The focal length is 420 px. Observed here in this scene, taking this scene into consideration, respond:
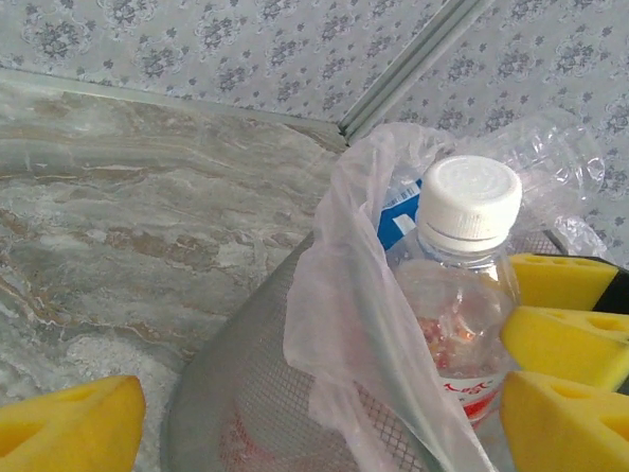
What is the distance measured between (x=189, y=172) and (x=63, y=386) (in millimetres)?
282

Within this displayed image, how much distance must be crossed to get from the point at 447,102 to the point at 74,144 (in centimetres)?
59.6

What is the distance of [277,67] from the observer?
2.129ft

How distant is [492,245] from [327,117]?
731 mm

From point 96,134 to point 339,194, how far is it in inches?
15.61

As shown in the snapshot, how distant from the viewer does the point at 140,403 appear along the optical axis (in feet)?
0.30

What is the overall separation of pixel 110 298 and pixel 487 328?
33.4 centimetres

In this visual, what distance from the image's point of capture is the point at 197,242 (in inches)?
18.32

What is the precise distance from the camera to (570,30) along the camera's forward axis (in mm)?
606

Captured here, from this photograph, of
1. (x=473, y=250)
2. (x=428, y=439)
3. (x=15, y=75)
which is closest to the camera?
(x=428, y=439)

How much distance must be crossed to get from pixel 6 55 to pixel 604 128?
76.0 centimetres

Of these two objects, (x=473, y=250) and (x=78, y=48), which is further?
(x=78, y=48)

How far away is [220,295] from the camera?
446 millimetres

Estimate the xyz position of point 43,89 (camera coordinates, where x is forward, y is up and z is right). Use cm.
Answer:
(45.2, 16.0, -29.7)

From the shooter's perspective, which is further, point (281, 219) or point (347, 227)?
point (281, 219)

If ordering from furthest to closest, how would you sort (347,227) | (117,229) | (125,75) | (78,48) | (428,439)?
(125,75), (78,48), (117,229), (347,227), (428,439)

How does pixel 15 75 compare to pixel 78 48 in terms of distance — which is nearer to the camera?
pixel 15 75

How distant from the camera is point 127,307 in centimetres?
37.8

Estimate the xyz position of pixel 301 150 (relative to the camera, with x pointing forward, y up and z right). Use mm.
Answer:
(698, 143, -22)

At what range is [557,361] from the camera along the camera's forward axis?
0.13 m

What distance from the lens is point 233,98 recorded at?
66.2 centimetres

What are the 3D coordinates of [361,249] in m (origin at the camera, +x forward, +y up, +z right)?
(0.150, -0.005, 0.017)

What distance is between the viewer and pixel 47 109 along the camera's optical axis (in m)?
0.44
